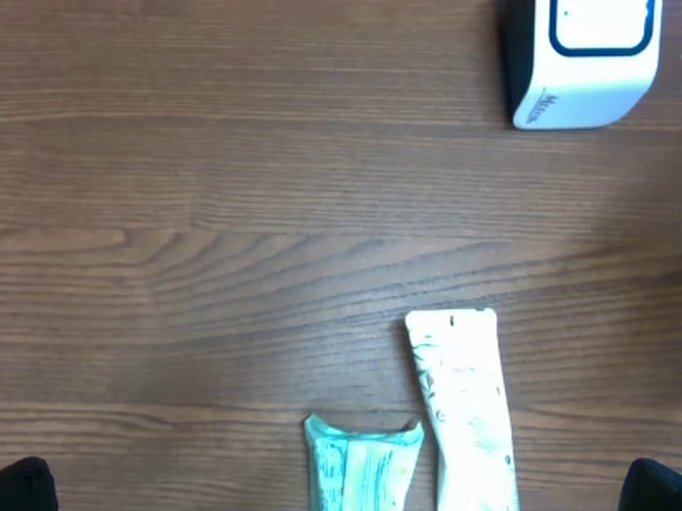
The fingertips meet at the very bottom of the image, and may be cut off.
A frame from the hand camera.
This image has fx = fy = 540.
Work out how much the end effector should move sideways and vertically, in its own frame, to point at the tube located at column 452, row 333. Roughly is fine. 8 cm right, 10 cm down.
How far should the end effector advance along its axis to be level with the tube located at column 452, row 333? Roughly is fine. 24 cm.
